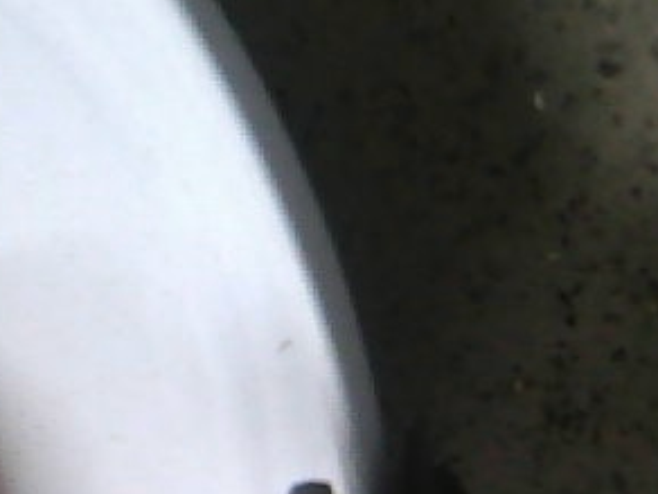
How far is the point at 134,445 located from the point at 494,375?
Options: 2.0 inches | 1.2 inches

2.0 inches

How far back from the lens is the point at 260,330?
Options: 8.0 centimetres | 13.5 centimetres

13.5 centimetres

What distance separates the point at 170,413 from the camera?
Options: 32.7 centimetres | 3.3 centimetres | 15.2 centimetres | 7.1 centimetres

15.2 centimetres

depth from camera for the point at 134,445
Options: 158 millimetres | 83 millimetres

158 millimetres

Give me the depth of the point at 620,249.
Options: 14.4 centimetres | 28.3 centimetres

14.4 centimetres

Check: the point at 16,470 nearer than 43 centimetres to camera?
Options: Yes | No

Yes

